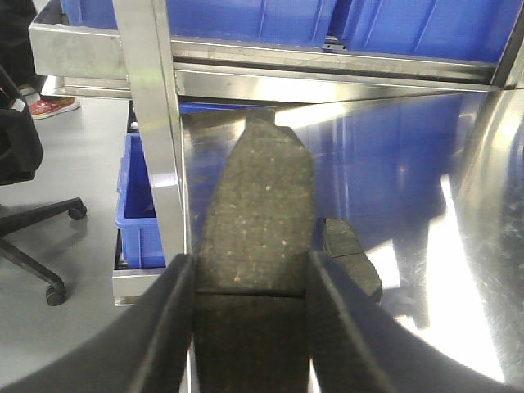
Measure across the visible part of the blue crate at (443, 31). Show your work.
True size ≈ 30.2 cm
Edge pixels: (331, 31), (510, 31)
Size in pixels = 510 − 331 = 179 px
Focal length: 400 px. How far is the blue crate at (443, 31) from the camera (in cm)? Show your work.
Distance from the camera = focal length × true size ÷ size in pixels = 400 × 30.2 ÷ 179 = 67.5 cm
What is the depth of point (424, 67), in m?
0.703
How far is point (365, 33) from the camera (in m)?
0.700
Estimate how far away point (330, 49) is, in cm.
66.1
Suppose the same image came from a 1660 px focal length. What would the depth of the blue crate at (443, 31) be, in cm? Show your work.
Distance from the camera = focal length × true size ÷ size in pixels = 1660 × 30.2 ÷ 179 = 280.1 cm
